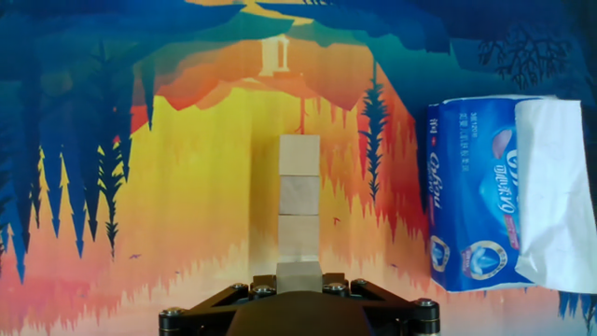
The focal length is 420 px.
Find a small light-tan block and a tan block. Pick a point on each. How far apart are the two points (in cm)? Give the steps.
Small light-tan block: at (297, 227), depth ≈ 30.5 cm
Tan block: at (299, 146), depth ≈ 30.3 cm
Gap across the image ≈ 5.9 cm
Depth gap = 30.5 - 30.3 = 0.2 cm
Distance = √(gap across the image² + depth gap²) = √(5.9² + 0.2²) = 5.9 cm
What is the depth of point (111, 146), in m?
0.32
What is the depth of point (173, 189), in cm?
32.6
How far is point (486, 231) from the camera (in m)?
0.29
